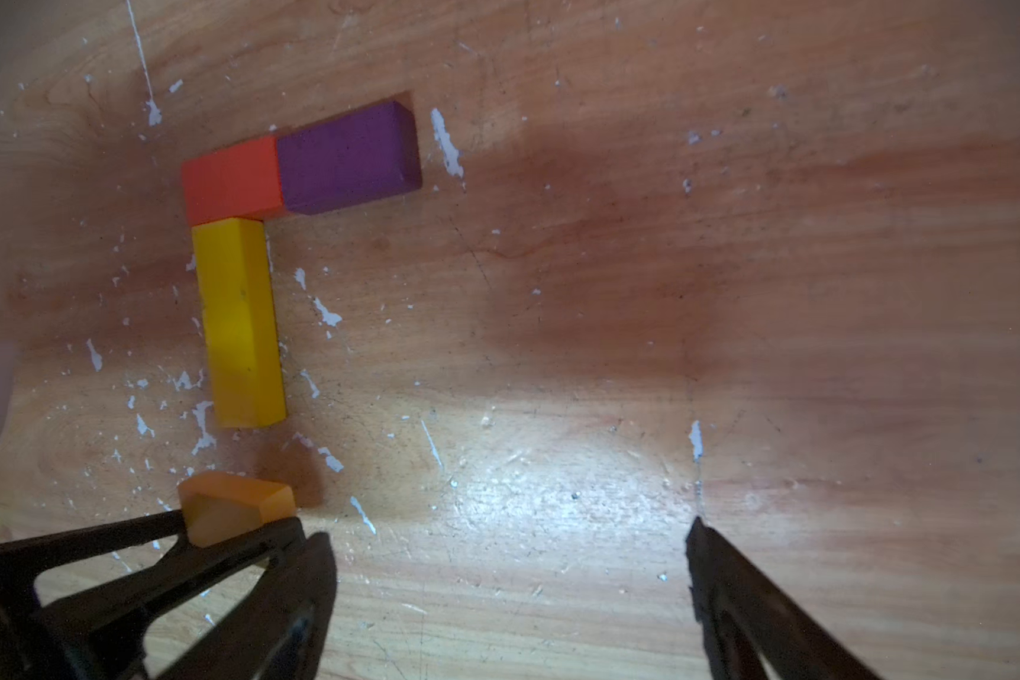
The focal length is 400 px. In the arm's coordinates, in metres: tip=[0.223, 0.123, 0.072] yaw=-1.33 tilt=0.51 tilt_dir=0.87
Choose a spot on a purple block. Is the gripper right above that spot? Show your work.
Purple block: pixel (349, 156)
Spot straight below the gripper: (565, 456)
Gap right in the image ≈ -0.084 m
Gap up in the image ≈ 0.109 m
Image right, in the arm's axes = (cos(yaw), sin(yaw)) = (cos(-1.33), sin(-1.33)) = (0.238, -0.971)
Image up, in the arm's axes = (-sin(yaw), cos(yaw)) = (0.971, 0.238)
Move = gap right * image right + gap up * image up = -0.084 * (0.238, -0.971) + 0.109 * (0.971, 0.238) = (0.086, 0.108) m
Goal = tip + move = (0.223, 0.123) + (0.086, 0.108) = (0.309, 0.231) m
Length of the move = sqrt(0.086^2 + 0.108^2) = 0.138 m
Lined up (within 0.02 m)? 0.138 >= 0.02, so no
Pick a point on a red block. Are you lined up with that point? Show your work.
Red block: pixel (231, 177)
Spot straight below the gripper: (565, 456)
Gap right in the image ≈ -0.149 m
Gap up in the image ≈ 0.107 m
Image right, in the arm's axes = (cos(yaw), sin(yaw)) = (cos(-1.33), sin(-1.33)) = (0.238, -0.971)
Image up, in the arm's axes = (-sin(yaw), cos(yaw)) = (0.971, 0.238)
Move = gap right * image right + gap up * image up = -0.149 * (0.238, -0.971) + 0.107 * (0.971, 0.238) = (0.068, 0.170) m
Goal = tip + move = (0.223, 0.123) + (0.068, 0.170) = (0.291, 0.293) m
Length of the move = sqrt(0.068^2 + 0.170^2) = 0.183 m
Lined up (within 0.02 m)? 0.183 >= 0.02, so no
